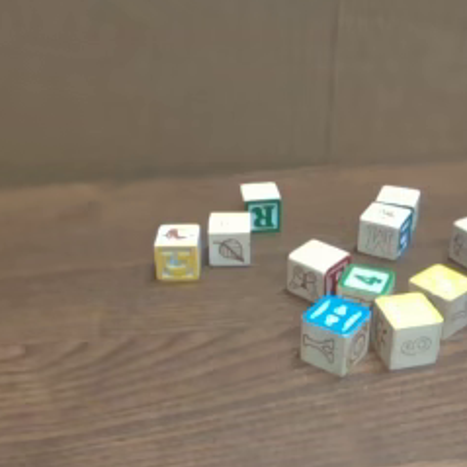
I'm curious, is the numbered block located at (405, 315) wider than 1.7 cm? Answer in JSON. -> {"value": true}
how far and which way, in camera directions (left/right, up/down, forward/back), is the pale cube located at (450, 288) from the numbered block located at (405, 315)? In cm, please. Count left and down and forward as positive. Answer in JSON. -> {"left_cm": -3.4, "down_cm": -1.4, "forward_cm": 2.3}
